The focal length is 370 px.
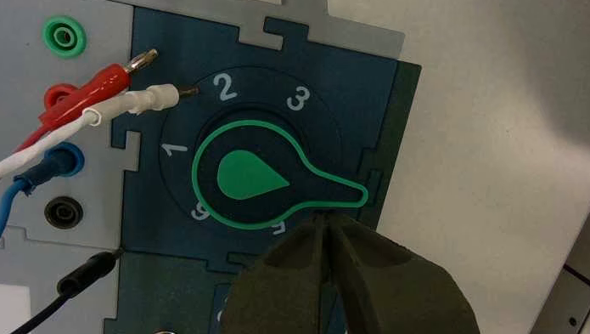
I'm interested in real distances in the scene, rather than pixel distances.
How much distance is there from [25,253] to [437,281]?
6.44 inches

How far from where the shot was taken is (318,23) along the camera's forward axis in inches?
5.28

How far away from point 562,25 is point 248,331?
0.884ft

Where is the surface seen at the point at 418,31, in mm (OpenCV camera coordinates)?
(76, -83, 223)

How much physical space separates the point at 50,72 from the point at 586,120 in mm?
318

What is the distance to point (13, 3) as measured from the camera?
123 mm

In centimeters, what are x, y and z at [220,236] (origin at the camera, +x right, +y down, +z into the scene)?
(-3.2, 3.0, 16.1)

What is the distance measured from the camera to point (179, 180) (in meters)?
0.150

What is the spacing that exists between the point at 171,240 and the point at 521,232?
258mm

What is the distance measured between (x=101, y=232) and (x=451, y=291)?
138 mm

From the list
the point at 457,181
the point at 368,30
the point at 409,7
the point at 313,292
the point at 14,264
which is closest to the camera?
the point at 313,292

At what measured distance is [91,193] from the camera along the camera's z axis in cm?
14.9

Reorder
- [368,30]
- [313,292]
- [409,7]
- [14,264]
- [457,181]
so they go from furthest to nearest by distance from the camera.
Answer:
[457,181] > [409,7] > [14,264] > [368,30] > [313,292]

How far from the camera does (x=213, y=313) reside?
17.5cm

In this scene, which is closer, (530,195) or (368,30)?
(368,30)

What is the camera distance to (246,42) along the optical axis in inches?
5.29

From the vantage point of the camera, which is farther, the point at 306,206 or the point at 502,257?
the point at 502,257

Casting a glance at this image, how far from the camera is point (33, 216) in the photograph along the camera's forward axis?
5.92 inches

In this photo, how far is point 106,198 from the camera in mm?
150

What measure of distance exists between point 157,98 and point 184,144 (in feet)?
0.112

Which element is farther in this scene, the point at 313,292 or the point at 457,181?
the point at 457,181

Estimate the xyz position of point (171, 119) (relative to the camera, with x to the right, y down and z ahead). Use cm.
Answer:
(-4.7, -1.8, 14.1)

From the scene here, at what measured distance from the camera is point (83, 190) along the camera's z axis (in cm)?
14.8
